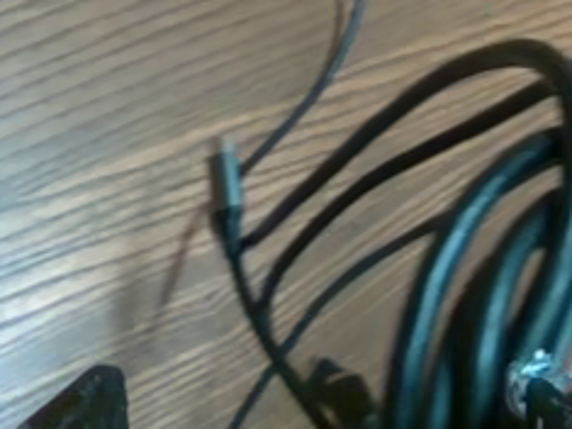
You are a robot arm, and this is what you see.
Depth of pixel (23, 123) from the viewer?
349 mm
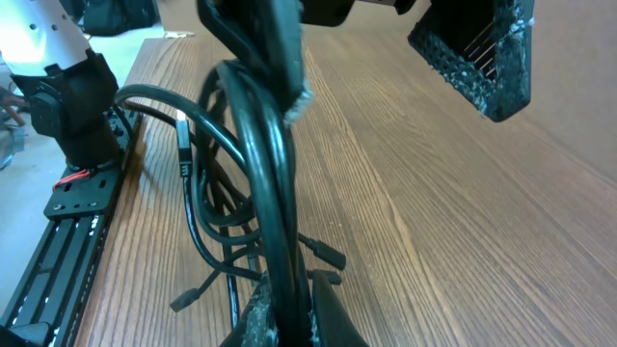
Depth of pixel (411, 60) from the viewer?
837 mm
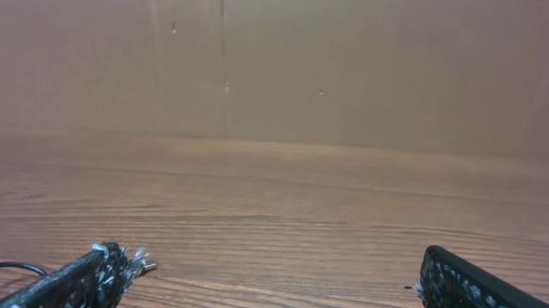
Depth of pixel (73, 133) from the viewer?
669 mm
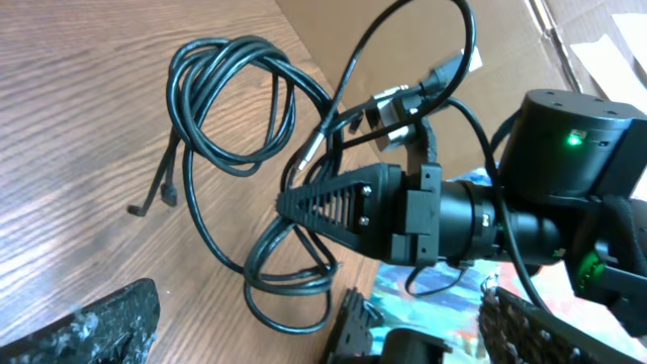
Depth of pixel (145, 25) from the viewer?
445 mm
